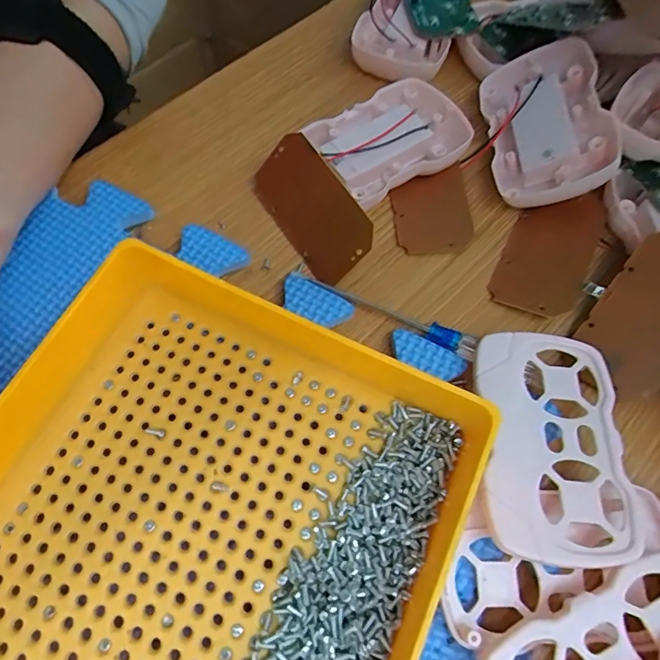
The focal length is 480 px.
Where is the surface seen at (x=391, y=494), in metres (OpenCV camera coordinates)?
(0.021, 0.057, 0.166)

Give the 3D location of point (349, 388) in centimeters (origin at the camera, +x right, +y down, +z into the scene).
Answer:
(0.8, 2.3, 18.5)

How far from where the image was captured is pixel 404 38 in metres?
0.273

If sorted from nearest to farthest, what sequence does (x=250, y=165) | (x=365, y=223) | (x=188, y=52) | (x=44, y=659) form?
(x=44, y=659) < (x=365, y=223) < (x=250, y=165) < (x=188, y=52)

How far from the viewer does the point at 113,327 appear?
0.189m

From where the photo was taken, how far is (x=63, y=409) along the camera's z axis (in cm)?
17.6

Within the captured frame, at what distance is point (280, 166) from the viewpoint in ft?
0.771

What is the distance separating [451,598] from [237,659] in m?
0.074

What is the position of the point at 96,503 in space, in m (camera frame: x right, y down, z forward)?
(-0.082, 0.061, 0.166)

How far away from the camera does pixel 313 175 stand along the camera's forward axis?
0.738 ft

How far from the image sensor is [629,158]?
0.769 feet

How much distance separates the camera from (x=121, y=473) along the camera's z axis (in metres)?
0.170

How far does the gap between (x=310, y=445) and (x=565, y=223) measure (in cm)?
16.6

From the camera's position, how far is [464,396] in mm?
157

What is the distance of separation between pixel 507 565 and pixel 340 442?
7.3 cm

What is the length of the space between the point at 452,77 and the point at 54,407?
28.3 centimetres

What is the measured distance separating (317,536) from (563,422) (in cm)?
10.4

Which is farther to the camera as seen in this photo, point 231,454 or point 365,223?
point 365,223

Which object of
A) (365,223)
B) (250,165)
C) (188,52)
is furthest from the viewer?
(188,52)

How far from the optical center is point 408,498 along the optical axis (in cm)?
16.5

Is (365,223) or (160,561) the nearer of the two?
(160,561)

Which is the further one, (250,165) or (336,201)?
(250,165)

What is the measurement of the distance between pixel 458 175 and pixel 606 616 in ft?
0.664
